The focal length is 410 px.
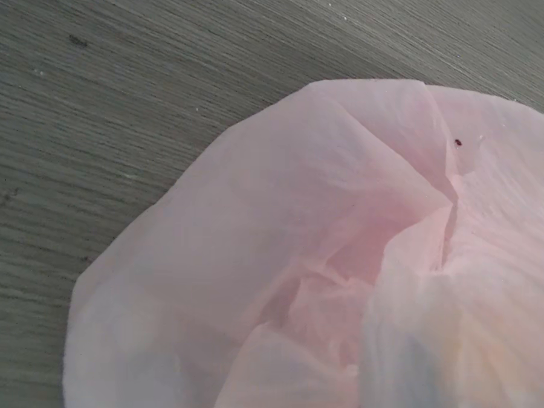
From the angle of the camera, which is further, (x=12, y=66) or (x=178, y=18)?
(x=178, y=18)

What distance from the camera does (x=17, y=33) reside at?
0.787 ft

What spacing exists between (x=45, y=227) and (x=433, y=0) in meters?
0.326

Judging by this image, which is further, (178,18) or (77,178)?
(178,18)

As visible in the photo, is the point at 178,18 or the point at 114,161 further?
the point at 178,18

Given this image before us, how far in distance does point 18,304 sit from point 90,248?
0.030m

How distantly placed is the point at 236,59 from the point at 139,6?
0.059 m

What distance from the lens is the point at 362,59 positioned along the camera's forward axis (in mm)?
299

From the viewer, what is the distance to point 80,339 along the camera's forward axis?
21.5cm

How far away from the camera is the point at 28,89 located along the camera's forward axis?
236mm

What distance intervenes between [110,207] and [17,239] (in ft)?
0.112

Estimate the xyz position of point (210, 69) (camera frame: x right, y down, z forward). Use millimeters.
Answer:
(-36, -78, 264)

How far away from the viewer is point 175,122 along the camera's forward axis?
251 mm

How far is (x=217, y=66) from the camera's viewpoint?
266mm

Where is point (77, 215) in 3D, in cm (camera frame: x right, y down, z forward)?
(-8.5, 0.2, 23.0)

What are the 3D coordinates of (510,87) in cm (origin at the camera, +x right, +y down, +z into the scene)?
(23.1, -10.4, 34.5)

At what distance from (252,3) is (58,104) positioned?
0.127 metres

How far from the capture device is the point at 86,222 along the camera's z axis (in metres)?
0.230

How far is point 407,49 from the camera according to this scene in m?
0.316

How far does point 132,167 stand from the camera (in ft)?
0.789

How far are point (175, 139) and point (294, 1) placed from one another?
13.2cm
